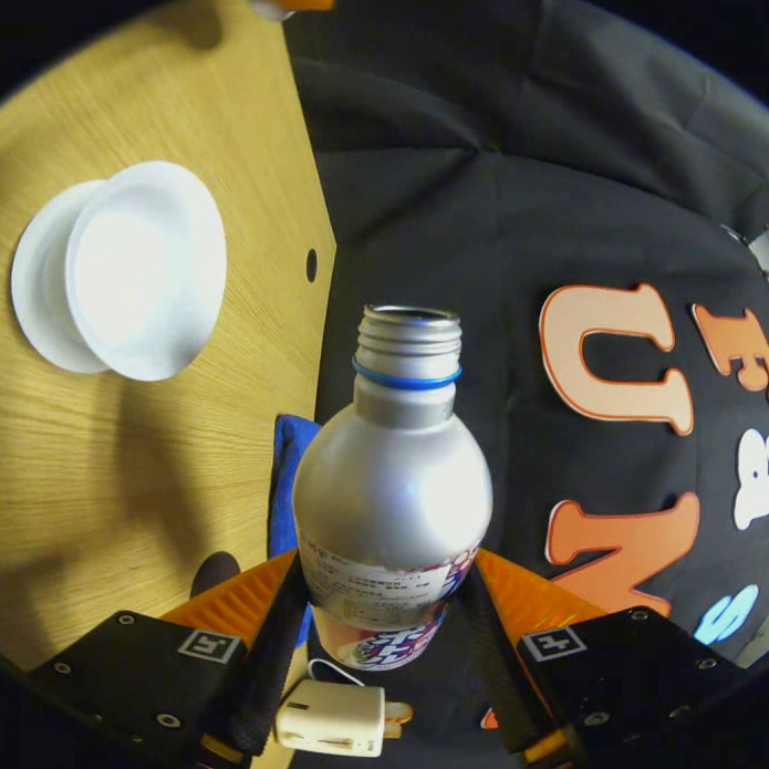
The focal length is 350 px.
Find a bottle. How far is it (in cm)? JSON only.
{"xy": [392, 489], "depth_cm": 7.9}
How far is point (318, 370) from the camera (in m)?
0.53
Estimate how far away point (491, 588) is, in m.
0.10
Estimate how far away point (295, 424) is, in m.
0.34
